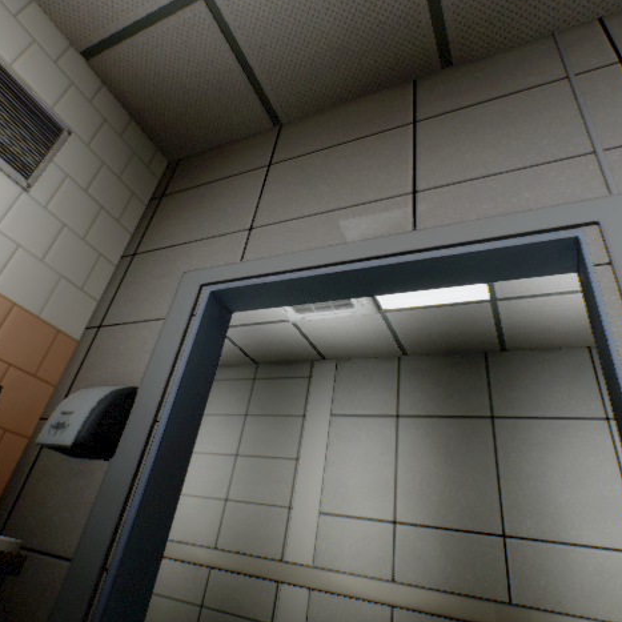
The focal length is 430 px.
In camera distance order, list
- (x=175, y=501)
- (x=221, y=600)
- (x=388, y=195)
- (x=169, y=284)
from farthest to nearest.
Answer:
(x=221, y=600)
(x=169, y=284)
(x=388, y=195)
(x=175, y=501)

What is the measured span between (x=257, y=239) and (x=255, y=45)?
1.07 m

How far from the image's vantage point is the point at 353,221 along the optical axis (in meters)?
1.83

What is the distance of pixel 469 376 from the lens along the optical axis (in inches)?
180

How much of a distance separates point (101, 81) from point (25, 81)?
0.52 m

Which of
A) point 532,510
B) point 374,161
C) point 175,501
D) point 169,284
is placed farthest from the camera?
point 532,510

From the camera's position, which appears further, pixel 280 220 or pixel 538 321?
pixel 538 321

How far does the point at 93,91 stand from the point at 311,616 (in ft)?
14.9

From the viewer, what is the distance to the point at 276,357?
553 centimetres

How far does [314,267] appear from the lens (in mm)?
1769

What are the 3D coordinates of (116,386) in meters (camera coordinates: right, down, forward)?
(-0.82, 0.31, 1.78)

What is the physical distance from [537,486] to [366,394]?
1.78 m

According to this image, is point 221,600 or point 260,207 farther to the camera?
point 221,600

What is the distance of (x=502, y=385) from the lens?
4.40 m

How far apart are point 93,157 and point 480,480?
13.3 feet

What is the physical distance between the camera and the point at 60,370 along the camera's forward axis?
2105mm

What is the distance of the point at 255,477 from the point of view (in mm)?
4957

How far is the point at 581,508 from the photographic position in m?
3.67

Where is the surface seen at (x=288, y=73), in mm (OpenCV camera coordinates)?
(-129, -1320, 2272)

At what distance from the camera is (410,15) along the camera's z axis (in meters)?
1.95

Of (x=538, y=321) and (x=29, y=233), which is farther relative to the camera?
(x=538, y=321)

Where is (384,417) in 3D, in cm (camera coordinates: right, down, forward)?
(78, 113, 472)

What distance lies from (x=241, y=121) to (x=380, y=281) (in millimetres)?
1529
